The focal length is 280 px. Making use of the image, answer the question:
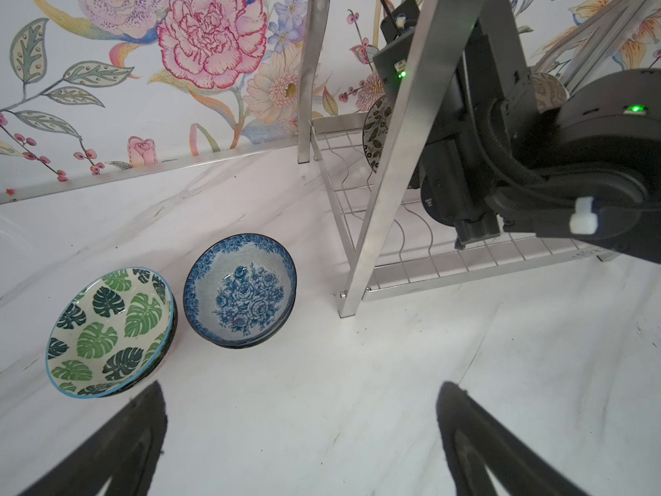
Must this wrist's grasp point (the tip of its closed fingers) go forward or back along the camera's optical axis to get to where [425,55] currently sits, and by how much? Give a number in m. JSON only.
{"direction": "forward", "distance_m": 0.020}

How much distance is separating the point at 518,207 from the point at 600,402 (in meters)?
0.31

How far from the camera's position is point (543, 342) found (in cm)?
36.2

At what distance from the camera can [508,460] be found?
70 millimetres

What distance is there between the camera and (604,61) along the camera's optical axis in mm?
628

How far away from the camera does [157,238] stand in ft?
1.24

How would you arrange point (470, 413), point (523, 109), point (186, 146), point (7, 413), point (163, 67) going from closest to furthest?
point (470, 413), point (523, 109), point (7, 413), point (163, 67), point (186, 146)

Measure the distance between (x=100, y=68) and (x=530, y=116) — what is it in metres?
0.49

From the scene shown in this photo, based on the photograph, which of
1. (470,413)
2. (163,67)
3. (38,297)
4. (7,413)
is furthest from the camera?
(163,67)

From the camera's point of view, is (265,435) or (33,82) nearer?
(265,435)

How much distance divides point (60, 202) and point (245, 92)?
334 mm

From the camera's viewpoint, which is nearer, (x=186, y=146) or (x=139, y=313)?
(x=139, y=313)

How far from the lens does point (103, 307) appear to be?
28.6cm

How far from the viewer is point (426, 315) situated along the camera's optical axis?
14.26 inches

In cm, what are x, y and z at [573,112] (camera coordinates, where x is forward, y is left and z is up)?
(16.5, -13.1, 6.9)

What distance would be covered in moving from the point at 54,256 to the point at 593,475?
2.179ft

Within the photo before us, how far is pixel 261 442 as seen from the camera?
10.91 inches

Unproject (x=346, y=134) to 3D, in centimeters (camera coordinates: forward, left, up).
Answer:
(47.3, -2.5, 18.1)

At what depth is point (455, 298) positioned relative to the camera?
378 millimetres

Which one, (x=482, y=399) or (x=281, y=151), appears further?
(x=281, y=151)

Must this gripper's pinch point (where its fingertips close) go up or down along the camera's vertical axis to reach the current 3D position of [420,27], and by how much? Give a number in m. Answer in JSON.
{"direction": "up", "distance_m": 0.130}

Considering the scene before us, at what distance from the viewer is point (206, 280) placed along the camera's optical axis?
299 millimetres

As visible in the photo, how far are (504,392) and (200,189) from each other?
0.47 meters

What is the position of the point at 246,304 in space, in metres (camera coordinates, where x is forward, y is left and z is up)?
(0.316, 0.099, -0.060)

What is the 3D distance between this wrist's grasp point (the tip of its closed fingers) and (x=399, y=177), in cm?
12.2

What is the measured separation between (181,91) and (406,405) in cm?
50.5

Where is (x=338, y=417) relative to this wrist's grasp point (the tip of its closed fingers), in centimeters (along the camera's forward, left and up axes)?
(20.1, -1.7, -11.7)
